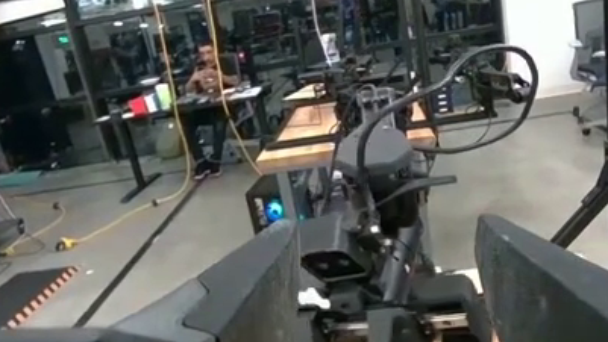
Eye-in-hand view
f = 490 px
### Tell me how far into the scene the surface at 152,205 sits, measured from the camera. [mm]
4306mm

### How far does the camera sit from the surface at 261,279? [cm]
7.6cm

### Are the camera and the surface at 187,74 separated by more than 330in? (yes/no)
no

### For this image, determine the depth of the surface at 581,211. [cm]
75.3cm

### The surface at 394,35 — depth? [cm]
447.0cm

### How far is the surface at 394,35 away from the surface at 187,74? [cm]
206.4cm

